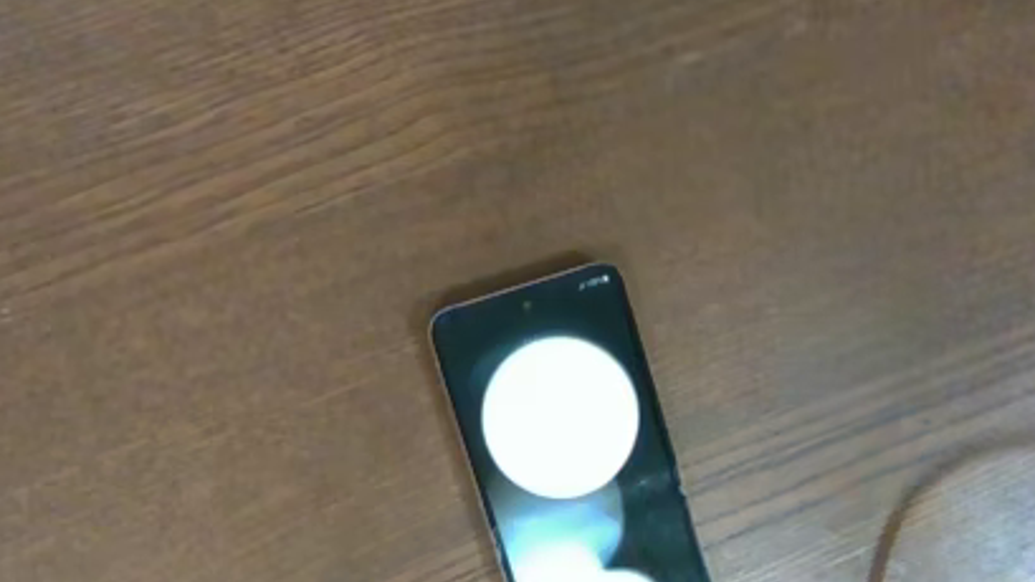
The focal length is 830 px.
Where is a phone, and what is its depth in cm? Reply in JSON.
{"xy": [537, 345], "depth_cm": 28.5}
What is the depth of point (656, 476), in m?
0.29
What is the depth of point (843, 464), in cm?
31.1
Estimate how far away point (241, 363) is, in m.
0.28
